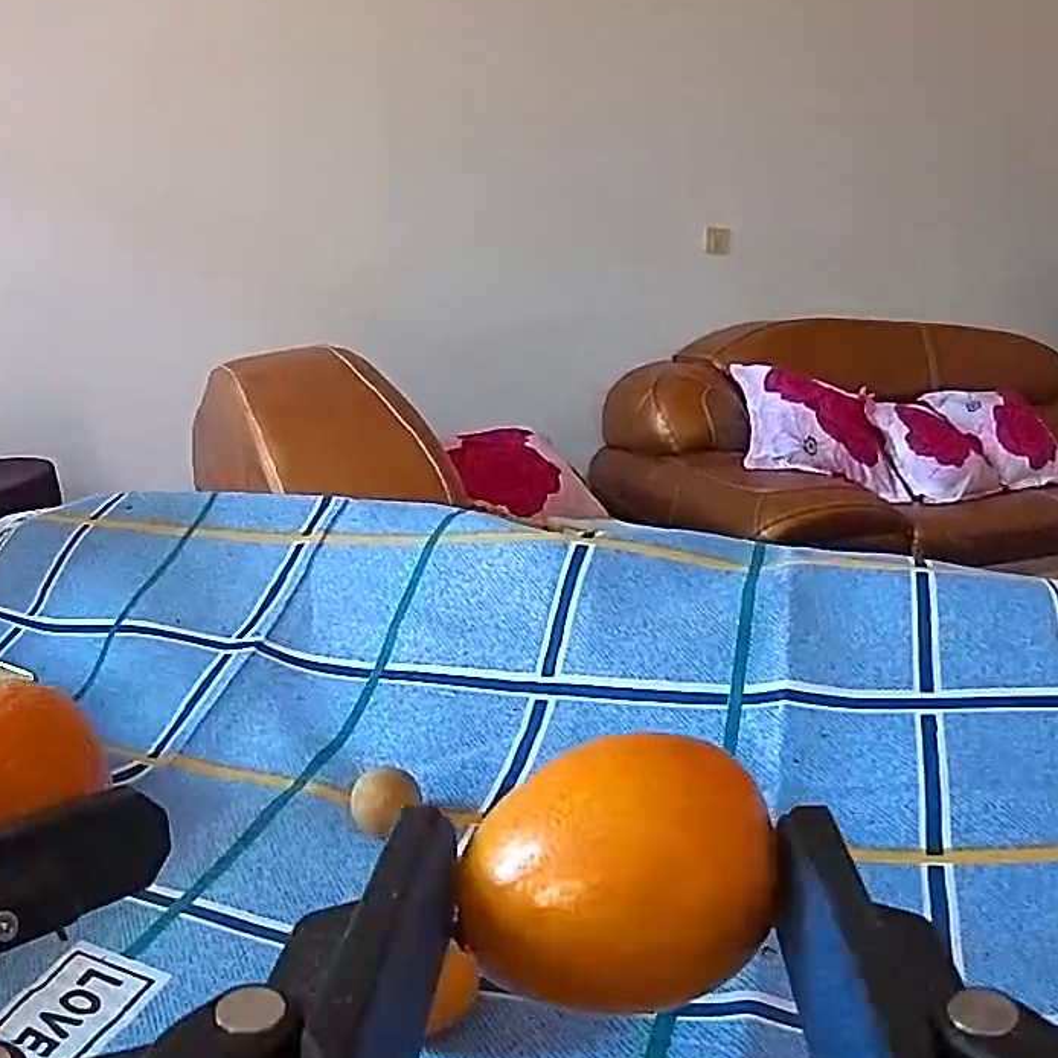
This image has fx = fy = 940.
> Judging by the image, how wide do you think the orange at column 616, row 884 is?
~3.7 centimetres.
